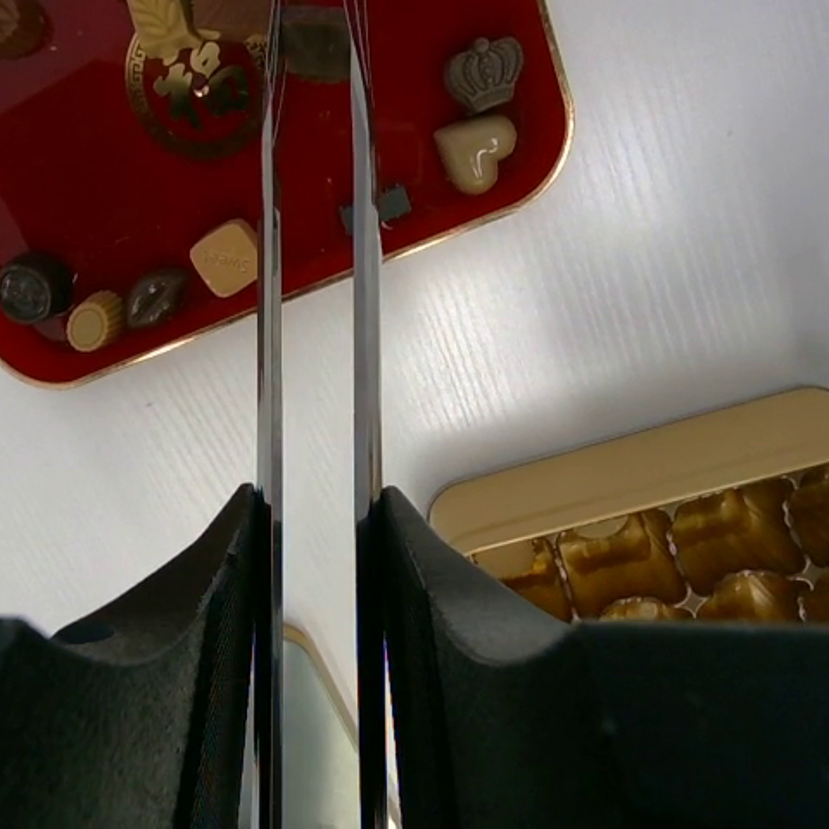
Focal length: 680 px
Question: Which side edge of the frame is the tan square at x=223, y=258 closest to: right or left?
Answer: left

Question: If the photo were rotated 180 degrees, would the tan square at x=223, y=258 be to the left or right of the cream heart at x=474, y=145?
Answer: right

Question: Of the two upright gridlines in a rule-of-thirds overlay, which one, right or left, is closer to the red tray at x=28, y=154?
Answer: left

